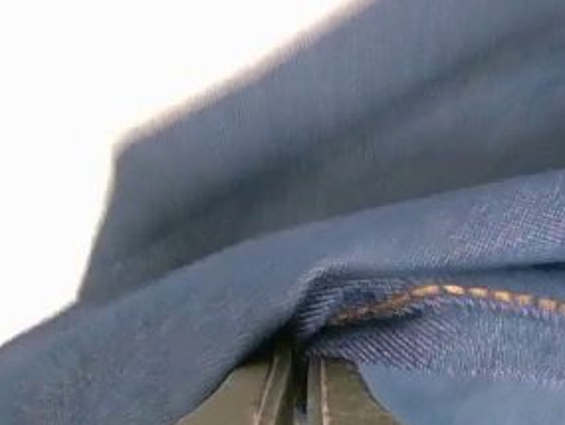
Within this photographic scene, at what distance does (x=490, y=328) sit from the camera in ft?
0.49

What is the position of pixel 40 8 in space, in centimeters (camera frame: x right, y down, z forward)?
(-6.3, -5.3, 21.1)

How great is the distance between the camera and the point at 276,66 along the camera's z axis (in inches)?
8.09

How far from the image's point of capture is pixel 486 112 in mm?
191

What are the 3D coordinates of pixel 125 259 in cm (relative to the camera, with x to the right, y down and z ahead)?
(-4.4, 1.3, 22.1)

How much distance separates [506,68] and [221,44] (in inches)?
2.92

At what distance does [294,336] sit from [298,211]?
71 millimetres

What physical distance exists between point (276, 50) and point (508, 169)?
0.222 ft

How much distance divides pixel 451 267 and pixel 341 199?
0.191ft

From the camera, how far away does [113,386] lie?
0.511ft

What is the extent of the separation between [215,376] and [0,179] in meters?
0.11

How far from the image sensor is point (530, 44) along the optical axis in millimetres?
191

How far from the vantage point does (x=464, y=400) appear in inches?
7.84

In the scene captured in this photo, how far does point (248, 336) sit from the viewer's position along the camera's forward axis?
135 millimetres

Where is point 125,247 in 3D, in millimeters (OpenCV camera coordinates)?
(-43, 10, 220)

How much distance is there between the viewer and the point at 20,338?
23.0 cm

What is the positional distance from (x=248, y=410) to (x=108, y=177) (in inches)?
5.17

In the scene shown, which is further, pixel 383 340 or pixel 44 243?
pixel 44 243

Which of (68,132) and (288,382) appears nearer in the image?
(288,382)

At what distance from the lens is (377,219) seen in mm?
151

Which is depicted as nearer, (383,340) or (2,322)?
(383,340)
